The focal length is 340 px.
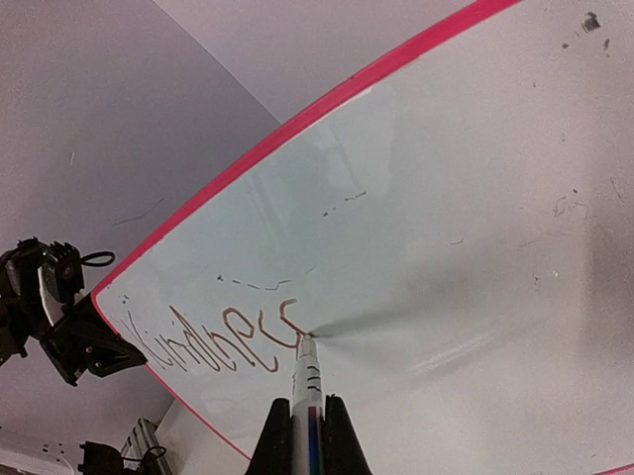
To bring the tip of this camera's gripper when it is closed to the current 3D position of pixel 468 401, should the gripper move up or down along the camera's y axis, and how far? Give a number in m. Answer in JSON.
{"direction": "down", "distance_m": 0.032}

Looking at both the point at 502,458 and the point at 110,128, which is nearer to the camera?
the point at 502,458

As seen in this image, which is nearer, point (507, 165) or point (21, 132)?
point (507, 165)

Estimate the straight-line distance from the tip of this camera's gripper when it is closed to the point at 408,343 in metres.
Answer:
0.07

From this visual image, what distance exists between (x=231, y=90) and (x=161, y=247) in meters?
0.67

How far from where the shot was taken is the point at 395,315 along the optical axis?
138 millimetres

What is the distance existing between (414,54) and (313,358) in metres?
0.12

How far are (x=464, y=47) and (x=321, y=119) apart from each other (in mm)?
51

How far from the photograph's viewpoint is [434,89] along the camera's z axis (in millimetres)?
89

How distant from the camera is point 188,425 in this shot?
55.2 centimetres

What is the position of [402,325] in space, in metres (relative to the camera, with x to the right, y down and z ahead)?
(0.040, 0.037, 0.139)

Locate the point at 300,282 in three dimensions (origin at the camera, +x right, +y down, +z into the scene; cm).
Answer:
(-0.4, 1.9, 14.8)

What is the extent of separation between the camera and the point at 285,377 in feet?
0.63

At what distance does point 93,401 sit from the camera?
56.2cm

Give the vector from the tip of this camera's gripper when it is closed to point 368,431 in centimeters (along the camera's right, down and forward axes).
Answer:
(3.6, 7.3, 10.0)

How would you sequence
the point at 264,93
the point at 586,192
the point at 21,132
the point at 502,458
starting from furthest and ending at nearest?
the point at 264,93, the point at 21,132, the point at 502,458, the point at 586,192

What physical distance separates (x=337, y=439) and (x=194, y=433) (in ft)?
1.93

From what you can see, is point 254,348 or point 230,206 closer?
point 230,206

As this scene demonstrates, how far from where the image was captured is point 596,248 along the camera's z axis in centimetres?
9.0

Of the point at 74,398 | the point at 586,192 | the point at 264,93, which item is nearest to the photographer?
the point at 586,192

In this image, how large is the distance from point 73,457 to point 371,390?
0.52 metres

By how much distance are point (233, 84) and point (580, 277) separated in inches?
31.26

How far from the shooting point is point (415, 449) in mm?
188

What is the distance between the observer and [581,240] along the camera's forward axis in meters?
0.09

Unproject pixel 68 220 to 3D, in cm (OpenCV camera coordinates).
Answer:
(-46.4, -3.6, 54.8)

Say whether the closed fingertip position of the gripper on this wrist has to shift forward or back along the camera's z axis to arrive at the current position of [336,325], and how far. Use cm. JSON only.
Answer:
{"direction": "forward", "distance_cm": 6.0}

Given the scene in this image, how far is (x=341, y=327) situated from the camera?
15.4cm
